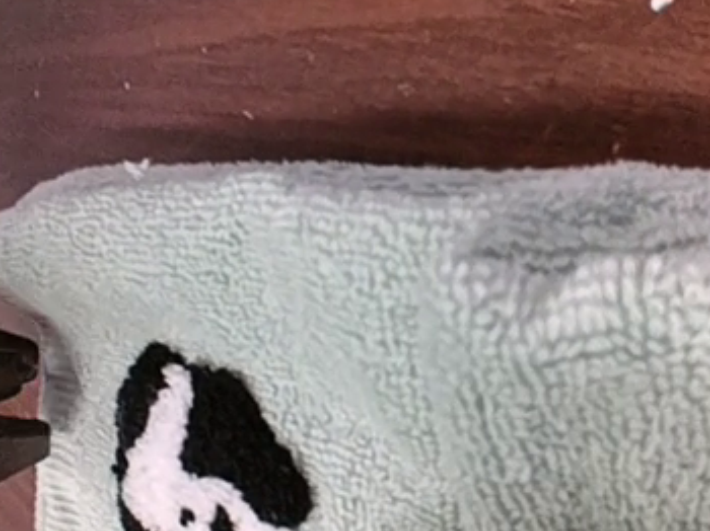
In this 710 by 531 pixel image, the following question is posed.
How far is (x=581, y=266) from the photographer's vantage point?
0.07 metres

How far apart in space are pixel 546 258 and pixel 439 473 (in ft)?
0.11

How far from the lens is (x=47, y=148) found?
0.575ft

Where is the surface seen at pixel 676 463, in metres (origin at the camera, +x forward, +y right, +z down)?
(0.063, 0.033, 0.020)

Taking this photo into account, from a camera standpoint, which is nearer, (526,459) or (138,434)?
(526,459)

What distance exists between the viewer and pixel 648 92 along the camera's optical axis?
8.6 cm

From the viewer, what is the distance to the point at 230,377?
0.378 feet

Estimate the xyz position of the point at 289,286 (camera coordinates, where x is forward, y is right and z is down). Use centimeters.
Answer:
(9.9, -0.9, 0.3)

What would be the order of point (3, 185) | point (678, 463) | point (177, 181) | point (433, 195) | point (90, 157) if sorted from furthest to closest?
1. point (3, 185)
2. point (90, 157)
3. point (177, 181)
4. point (433, 195)
5. point (678, 463)

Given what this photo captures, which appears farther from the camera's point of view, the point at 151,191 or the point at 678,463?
the point at 151,191

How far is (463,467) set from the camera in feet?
0.26

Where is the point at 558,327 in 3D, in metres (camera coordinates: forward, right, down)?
(0.066, 0.020, 0.006)

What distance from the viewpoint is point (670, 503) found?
64 mm

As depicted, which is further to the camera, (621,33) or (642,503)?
(621,33)

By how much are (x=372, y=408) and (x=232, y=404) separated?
0.104 ft

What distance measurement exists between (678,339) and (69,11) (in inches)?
6.71

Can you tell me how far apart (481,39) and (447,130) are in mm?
15

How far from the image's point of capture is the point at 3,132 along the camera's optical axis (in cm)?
19.2

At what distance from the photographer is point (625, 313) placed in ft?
0.20

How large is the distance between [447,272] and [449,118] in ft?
0.12

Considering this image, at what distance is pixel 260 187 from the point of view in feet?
0.33

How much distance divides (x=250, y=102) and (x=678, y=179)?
8.3 cm

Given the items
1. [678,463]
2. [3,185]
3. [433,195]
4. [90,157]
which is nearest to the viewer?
[678,463]
